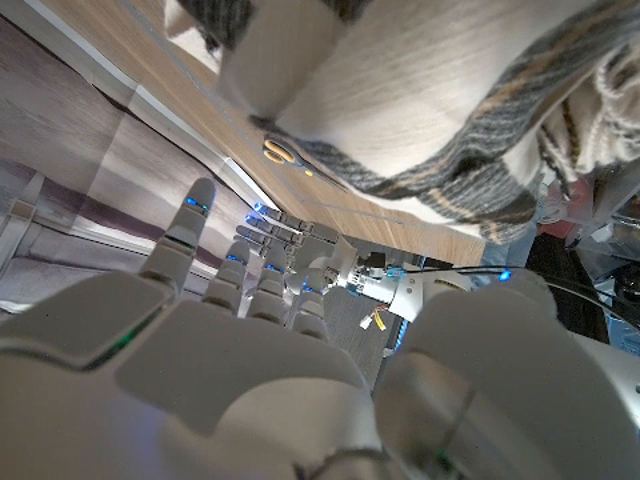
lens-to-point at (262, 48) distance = 10 centimetres.
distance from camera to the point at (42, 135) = 45 centimetres.
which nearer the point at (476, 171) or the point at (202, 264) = The point at (476, 171).
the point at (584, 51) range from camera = 9 centimetres.
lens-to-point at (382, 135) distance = 10 centimetres.
